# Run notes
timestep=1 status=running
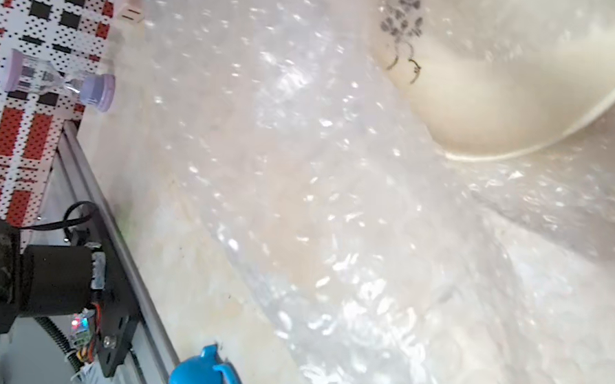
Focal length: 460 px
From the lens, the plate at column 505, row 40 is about 185 millimetres away.
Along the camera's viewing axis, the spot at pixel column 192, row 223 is 402 millimetres out.
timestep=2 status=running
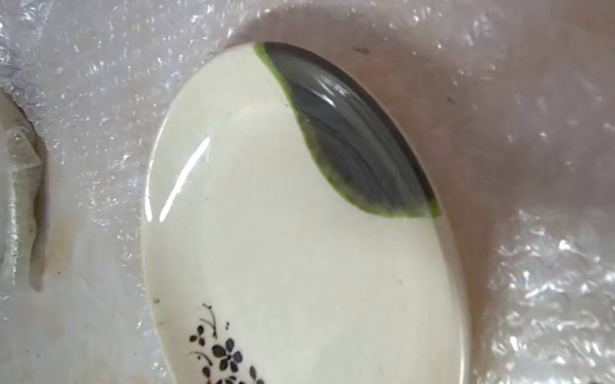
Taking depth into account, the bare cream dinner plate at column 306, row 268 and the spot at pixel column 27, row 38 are 249 millimetres apart.
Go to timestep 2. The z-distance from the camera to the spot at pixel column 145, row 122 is 234 millimetres.
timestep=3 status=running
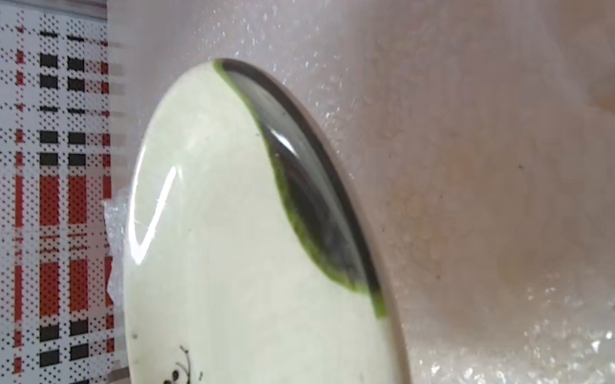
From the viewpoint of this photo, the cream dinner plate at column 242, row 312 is 165 millimetres away.
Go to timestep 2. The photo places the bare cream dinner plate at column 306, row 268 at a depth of 171 millimetres.
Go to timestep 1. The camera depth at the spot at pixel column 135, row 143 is 526 millimetres.
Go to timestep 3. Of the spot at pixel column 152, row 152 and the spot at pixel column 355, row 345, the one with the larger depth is the spot at pixel column 152, row 152.
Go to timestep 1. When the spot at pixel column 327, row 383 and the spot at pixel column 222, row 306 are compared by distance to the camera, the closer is the spot at pixel column 327, row 383.
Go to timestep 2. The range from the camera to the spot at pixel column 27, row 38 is 314 millimetres.
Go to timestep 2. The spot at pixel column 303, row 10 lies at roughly 158 millimetres from the camera.
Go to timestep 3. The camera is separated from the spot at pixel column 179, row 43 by 451 millimetres.
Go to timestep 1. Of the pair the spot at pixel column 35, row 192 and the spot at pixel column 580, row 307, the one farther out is the spot at pixel column 35, row 192.
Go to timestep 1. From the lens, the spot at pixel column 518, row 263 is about 173 millimetres away.
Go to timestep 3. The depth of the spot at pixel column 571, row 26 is 134 millimetres.
